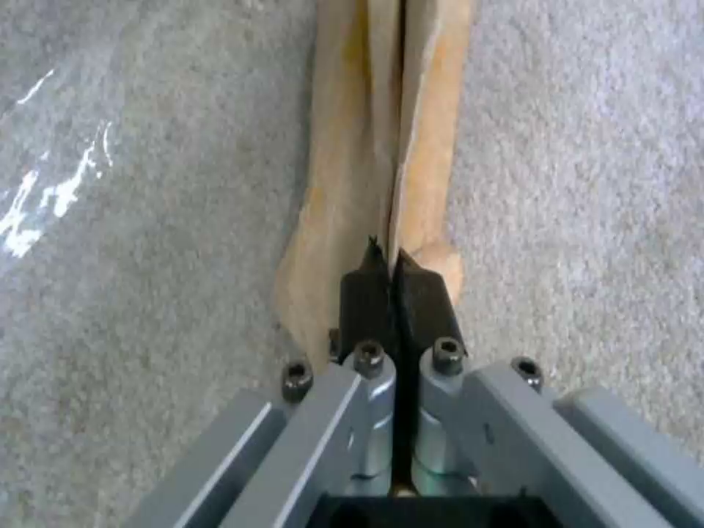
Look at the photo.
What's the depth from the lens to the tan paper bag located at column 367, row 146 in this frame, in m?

About 0.149 meters.

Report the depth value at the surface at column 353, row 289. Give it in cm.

11.9 centimeters from the camera.

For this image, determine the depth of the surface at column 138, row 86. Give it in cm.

Depth: 16.4 centimeters.

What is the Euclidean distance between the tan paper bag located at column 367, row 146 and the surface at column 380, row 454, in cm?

They're about 9.2 centimeters apart.

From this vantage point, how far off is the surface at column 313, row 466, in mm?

Maybe 63 millimeters.

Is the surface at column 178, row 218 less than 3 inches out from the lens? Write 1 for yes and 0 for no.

0

